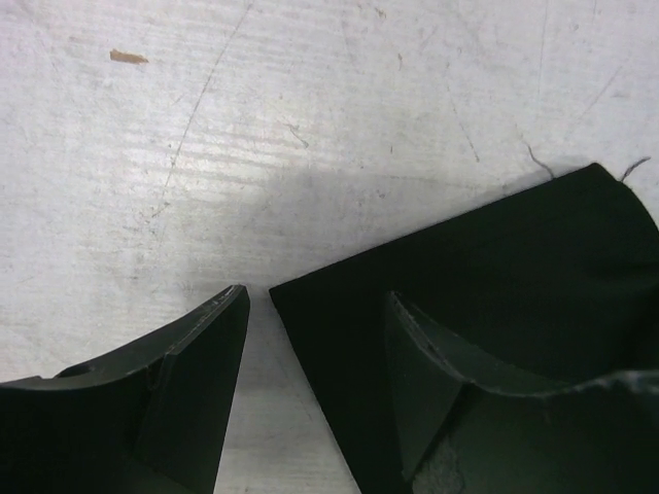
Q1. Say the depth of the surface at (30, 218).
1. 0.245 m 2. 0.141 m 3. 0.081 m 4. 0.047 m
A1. 2

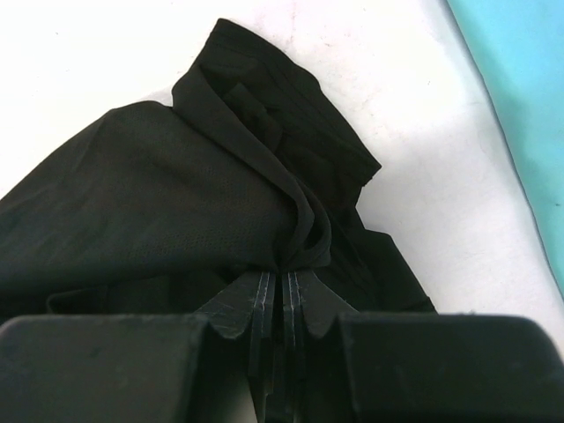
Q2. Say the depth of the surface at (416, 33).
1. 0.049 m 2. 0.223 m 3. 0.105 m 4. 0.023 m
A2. 2

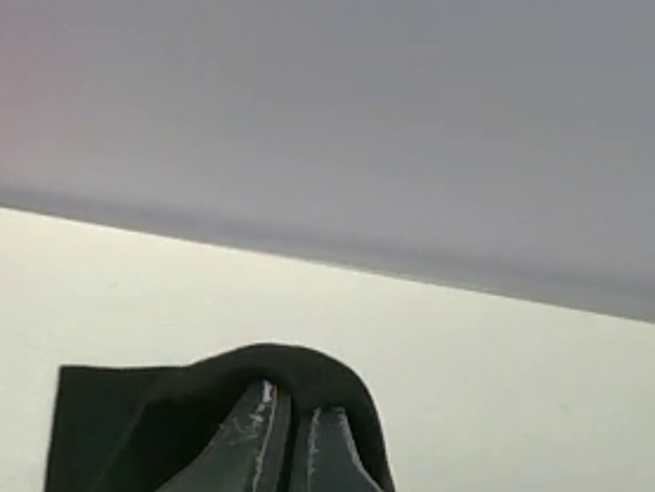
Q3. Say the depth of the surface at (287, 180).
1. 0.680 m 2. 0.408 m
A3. 1

